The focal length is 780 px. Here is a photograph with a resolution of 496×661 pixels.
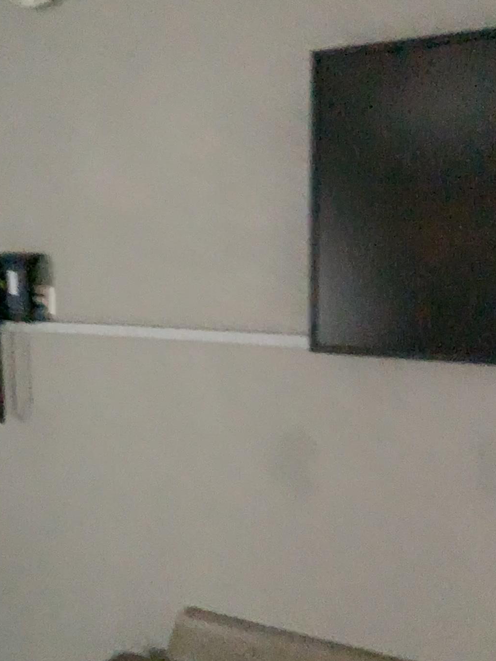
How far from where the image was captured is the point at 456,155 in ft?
5.64

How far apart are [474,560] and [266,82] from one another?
51.4 inches

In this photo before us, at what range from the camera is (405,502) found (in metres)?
1.95

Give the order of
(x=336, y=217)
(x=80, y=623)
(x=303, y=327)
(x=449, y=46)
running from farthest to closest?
(x=80, y=623)
(x=303, y=327)
(x=336, y=217)
(x=449, y=46)

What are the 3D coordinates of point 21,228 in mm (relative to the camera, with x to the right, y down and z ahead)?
(-717, -324, 2471)

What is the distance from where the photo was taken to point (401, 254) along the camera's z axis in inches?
71.2

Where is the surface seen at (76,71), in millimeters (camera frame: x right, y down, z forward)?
(-509, -770, 2298)

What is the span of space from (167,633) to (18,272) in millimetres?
1176

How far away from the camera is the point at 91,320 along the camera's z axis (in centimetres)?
237

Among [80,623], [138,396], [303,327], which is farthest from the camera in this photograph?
[80,623]

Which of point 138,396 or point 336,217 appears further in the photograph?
point 138,396

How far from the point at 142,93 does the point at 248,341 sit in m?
0.77

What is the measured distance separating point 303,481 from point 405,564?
33cm

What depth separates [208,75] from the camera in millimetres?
2088

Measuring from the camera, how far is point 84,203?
2340mm

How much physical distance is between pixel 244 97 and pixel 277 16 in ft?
0.71

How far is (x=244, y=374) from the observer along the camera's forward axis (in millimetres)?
2138

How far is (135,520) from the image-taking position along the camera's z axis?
7.78 feet

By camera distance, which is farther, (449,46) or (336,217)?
(336,217)

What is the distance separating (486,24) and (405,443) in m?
1.01

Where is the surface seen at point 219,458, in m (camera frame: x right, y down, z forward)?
(-0.08, 0.36, 2.20)

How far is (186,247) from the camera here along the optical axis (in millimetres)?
2182
